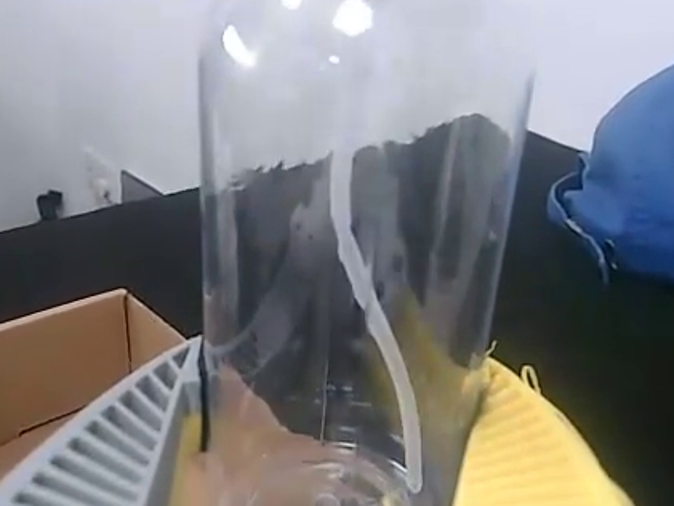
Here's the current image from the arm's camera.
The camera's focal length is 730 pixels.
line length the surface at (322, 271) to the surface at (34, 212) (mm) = 1651
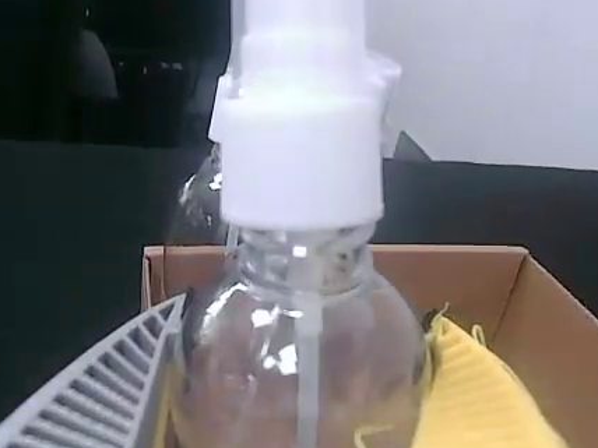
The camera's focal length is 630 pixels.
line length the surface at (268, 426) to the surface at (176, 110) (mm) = 1257
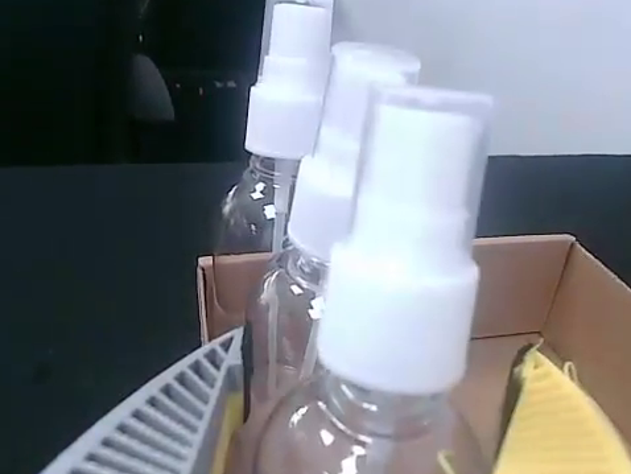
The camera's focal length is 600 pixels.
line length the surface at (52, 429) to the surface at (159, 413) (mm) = 156
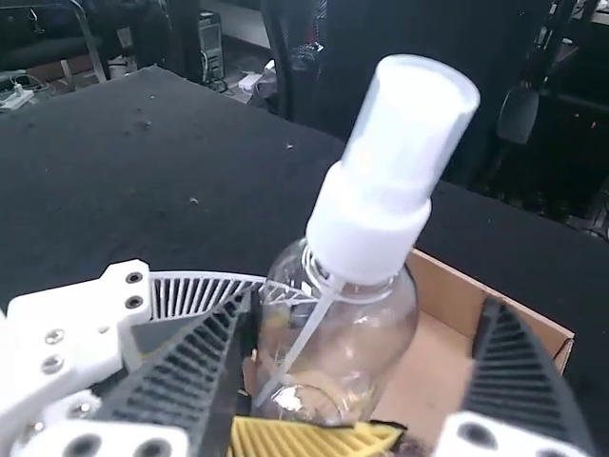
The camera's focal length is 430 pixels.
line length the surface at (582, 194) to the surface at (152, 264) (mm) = 1485
